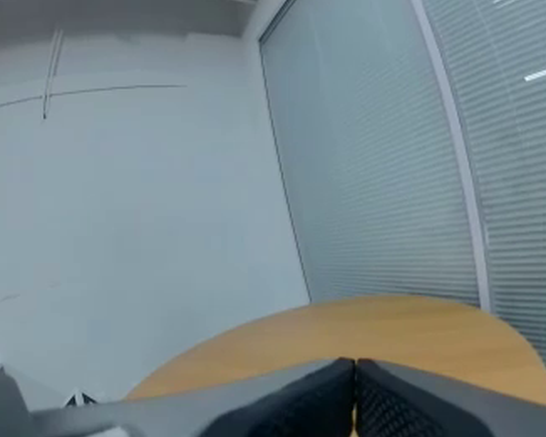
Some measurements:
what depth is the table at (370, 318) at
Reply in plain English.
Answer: The camera is 67.8 cm from the table at (370, 318).
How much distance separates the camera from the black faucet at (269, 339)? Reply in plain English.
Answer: I don't see a black faucet.
